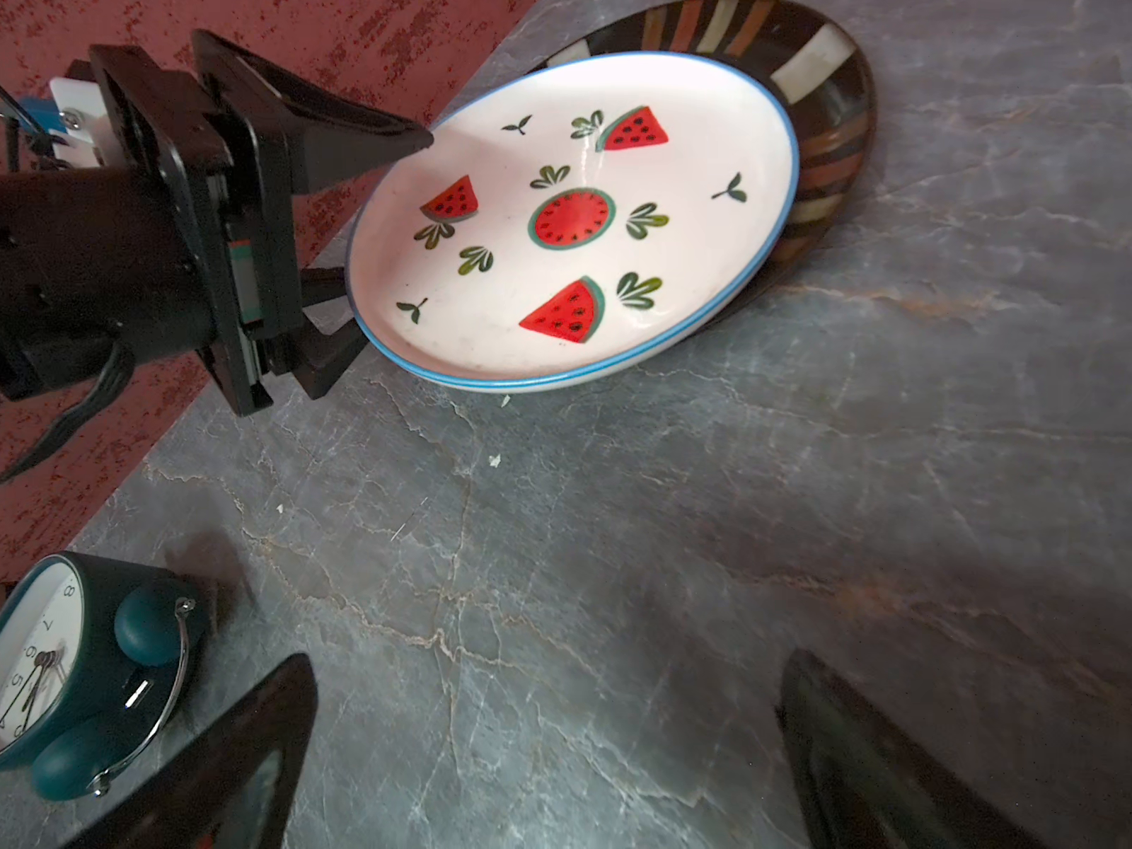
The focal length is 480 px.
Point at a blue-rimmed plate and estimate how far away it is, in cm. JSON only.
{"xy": [555, 243], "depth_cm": 22.7}
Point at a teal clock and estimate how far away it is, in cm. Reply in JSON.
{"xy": [74, 676], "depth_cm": 19.8}
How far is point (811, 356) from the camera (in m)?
0.18
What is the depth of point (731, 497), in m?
0.17
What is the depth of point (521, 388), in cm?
16.8
